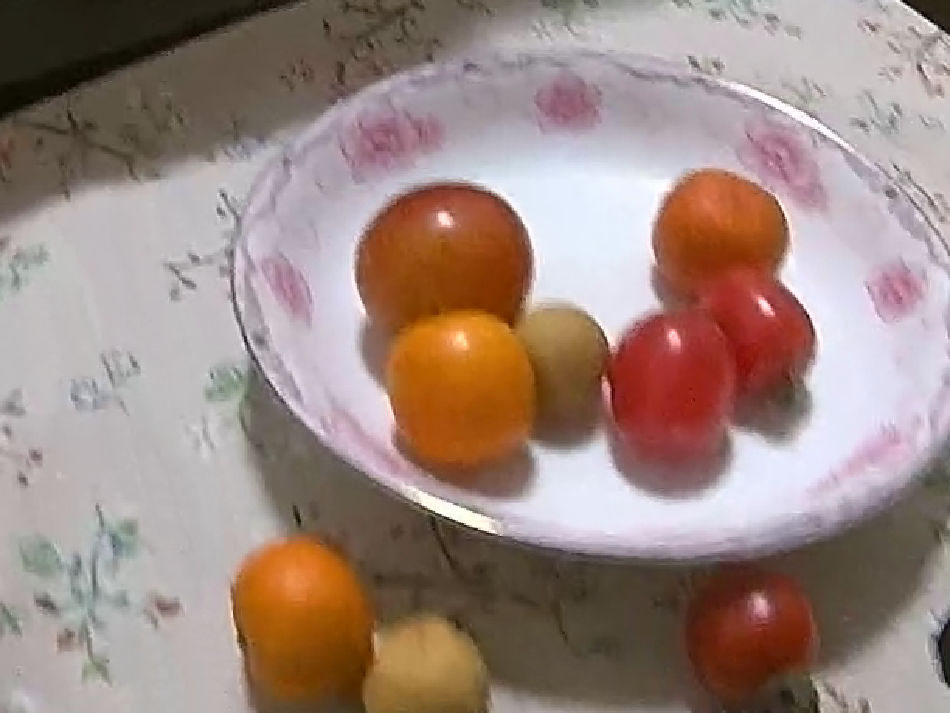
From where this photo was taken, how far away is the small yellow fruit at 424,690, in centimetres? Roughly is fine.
approximately 22 centimetres
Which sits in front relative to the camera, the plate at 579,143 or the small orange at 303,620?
the small orange
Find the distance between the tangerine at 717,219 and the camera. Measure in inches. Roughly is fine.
approximately 11 inches
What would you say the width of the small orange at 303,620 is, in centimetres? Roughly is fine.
approximately 3 centimetres
